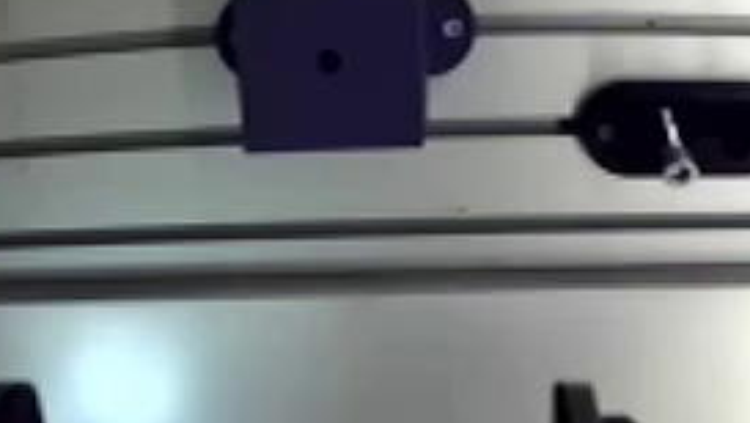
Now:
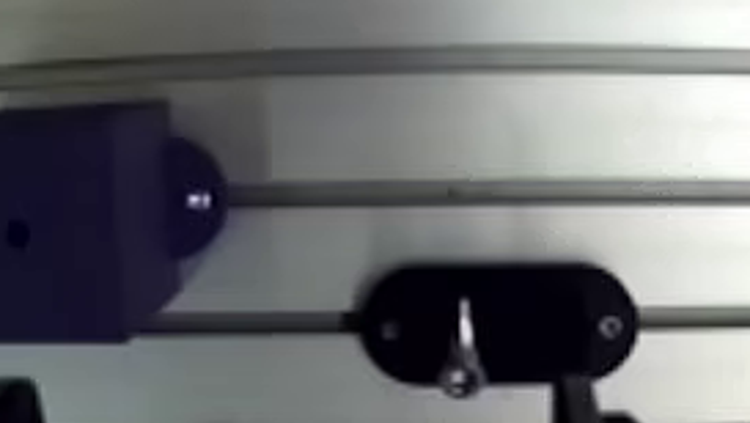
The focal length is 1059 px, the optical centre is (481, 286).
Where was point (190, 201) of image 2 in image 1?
[446, 30]
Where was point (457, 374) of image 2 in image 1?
[674, 168]
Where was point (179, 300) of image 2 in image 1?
[426, 109]
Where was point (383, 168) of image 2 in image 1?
[600, 4]
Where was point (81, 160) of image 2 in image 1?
[387, 2]
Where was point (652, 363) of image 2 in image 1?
out of view
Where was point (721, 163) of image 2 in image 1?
out of view
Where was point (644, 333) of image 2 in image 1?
out of view
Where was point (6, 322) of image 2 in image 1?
[314, 134]
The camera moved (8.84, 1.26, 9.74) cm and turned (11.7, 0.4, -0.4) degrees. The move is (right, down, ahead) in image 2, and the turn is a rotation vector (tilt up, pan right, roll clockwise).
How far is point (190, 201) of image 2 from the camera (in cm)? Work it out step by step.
In image 1: (446, 30)
Lens distortion: too large to triangulate
Estimated depth ≈ 37.9 cm
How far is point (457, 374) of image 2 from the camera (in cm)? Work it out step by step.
In image 1: (674, 168)
Lens distortion: small
Without the rotation = (674, 168) rotated by (-11.7, -0.4, 0.4) degrees = (666, 386)
Disparity in x = 666 - 457 = 209 px
Pixels from centre = 666 - 481 = 185 px
Depth = (focal length · move right - pixels from centre · move ahead) / disparity = (1059 · 8.84 - 185 · 9.74) / 209 = (9361.56 - 1801.9) / 209 = 7559.66 / 209 = 36.2 cm
